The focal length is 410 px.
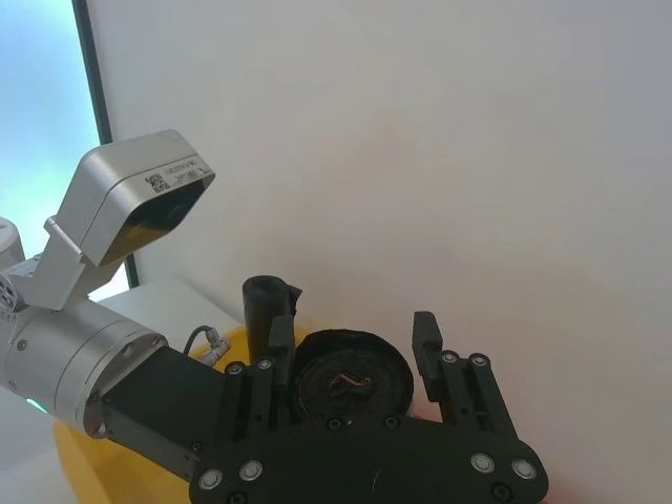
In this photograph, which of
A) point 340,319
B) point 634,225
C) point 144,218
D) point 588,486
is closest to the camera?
point 144,218

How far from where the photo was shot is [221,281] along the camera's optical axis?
586 mm

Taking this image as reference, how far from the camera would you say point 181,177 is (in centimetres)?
12.6

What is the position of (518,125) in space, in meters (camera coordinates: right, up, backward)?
(0.117, 0.082, -0.266)

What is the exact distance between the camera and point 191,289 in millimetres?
625

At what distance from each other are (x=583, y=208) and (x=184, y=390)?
24.8 cm

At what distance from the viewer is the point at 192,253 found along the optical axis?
2.021 ft

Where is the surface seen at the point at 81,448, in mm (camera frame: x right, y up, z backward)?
(-203, -156, -323)

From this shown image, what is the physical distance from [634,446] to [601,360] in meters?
0.062

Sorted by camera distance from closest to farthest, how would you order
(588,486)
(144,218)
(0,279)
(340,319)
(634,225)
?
(144,218) → (0,279) → (634,225) → (588,486) → (340,319)

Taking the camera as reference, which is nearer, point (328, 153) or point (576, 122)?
point (576, 122)

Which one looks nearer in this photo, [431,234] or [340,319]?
[431,234]

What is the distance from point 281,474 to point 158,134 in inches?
4.17

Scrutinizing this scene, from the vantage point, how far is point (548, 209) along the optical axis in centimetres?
26.9

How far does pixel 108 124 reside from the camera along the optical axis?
2.060 feet

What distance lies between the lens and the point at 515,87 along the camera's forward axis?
0.261 metres

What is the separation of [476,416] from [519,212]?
0.190 meters

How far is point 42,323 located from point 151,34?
446 millimetres

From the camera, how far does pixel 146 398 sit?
0.170 m

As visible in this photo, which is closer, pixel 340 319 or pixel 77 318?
pixel 77 318

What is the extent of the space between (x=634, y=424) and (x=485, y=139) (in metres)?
0.215

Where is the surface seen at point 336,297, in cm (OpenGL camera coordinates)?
(-0.1, -4.9, -43.8)

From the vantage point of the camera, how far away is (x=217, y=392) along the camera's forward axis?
177 mm
